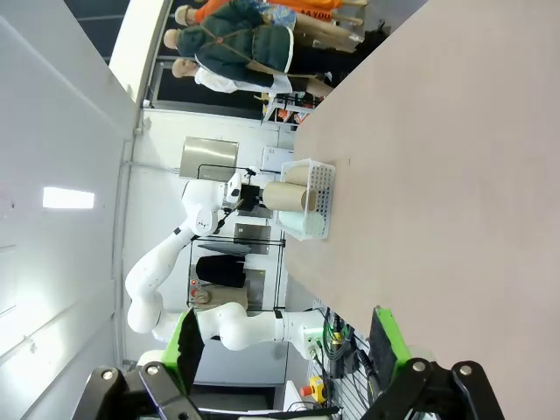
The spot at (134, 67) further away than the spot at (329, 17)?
yes

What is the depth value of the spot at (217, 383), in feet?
approximately 13 feet

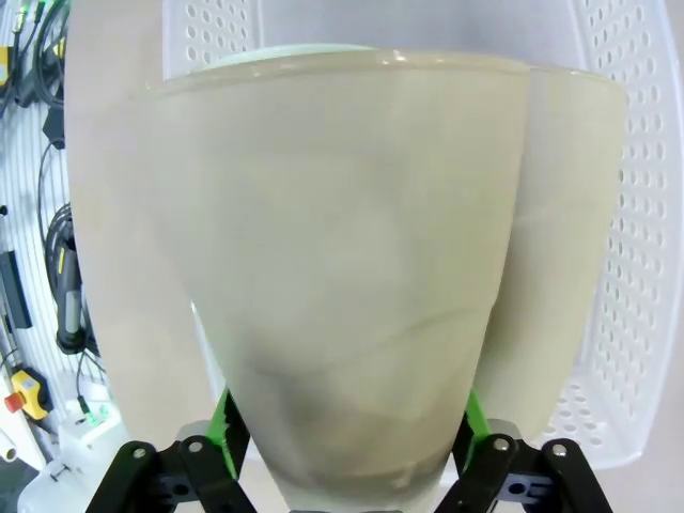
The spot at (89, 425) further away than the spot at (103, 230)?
yes

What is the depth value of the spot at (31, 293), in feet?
approximately 2 feet

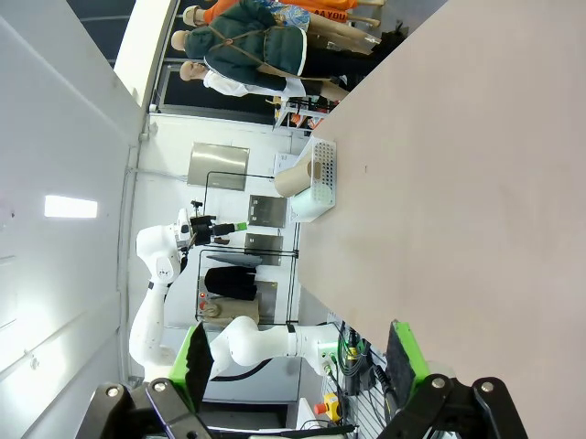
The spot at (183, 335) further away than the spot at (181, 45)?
yes

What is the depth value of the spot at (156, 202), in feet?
approximately 13 feet

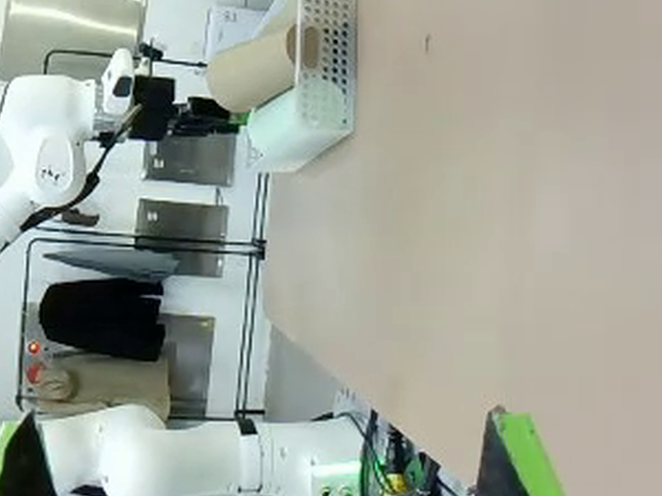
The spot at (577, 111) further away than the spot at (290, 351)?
no

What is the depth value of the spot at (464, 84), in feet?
approximately 2 feet

